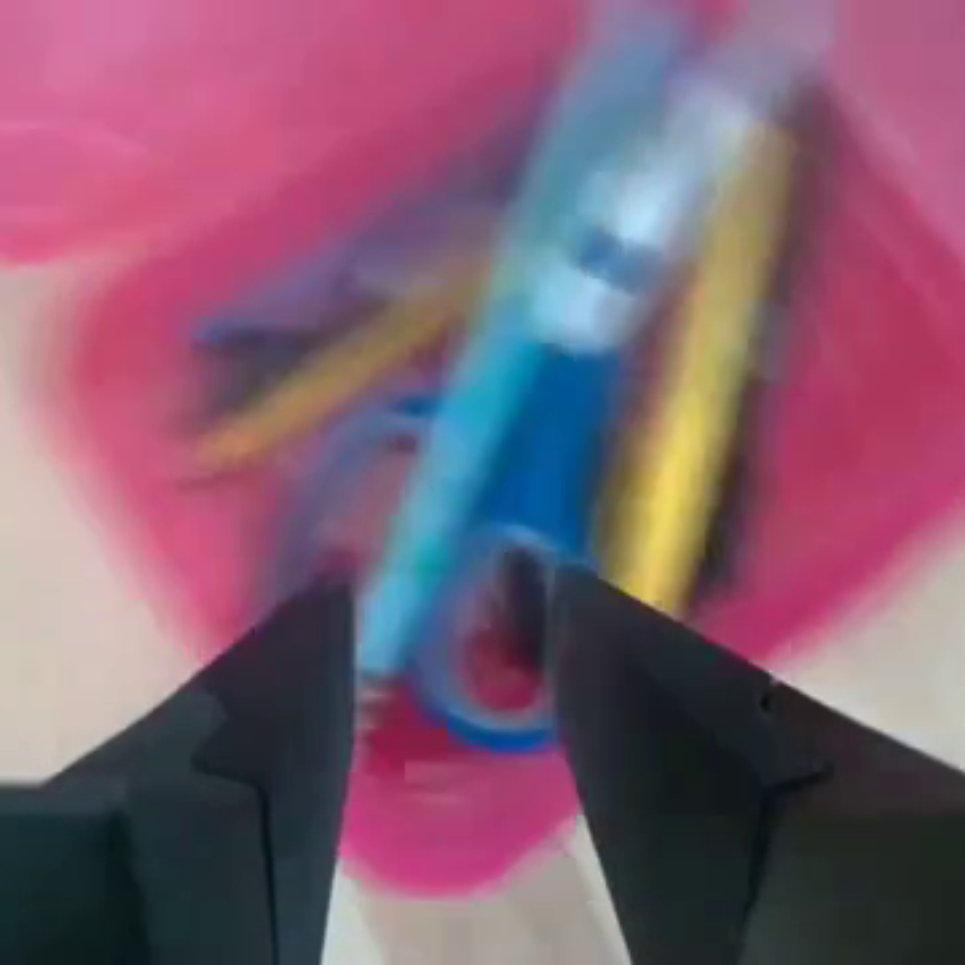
the yellow pen at (674, 465) side relative to gripper (left/right): right
measured depth of the yellow pen at (674, 465): 180mm
